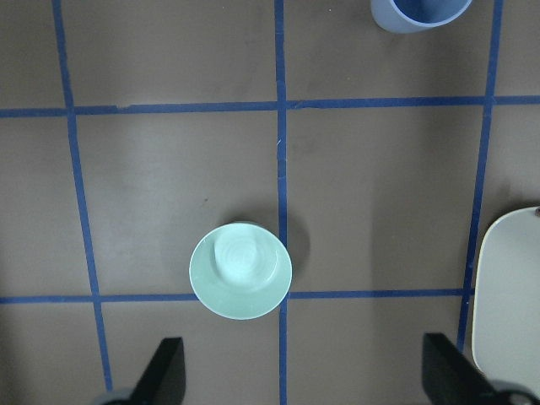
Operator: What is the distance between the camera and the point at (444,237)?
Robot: Around 19.2 in.
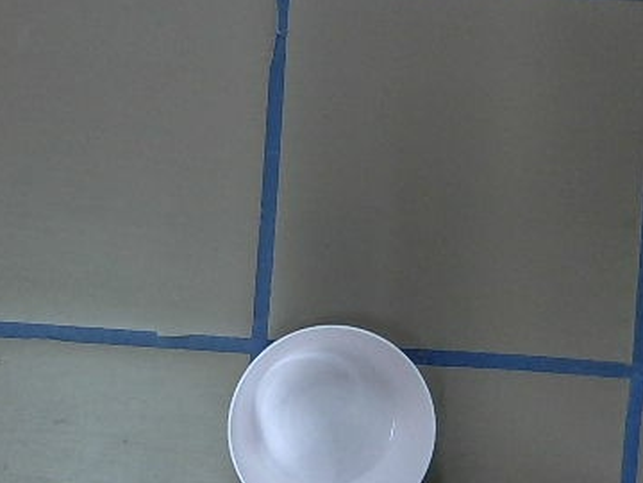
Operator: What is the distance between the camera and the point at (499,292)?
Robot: Around 20.8 in.
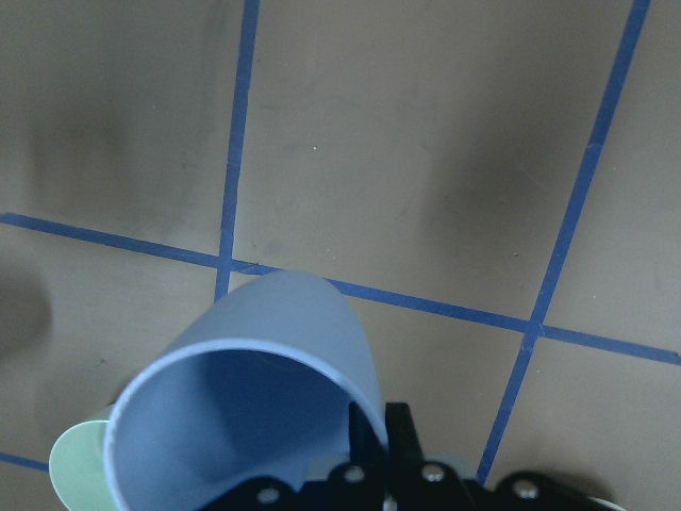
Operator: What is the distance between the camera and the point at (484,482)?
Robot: Around 16.3 in.
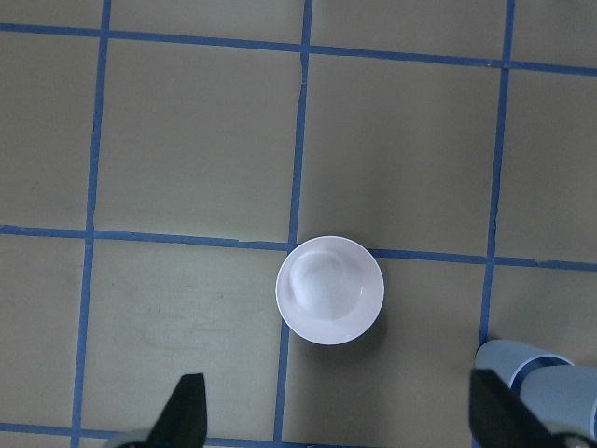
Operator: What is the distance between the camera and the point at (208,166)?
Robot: Around 20.4 in.
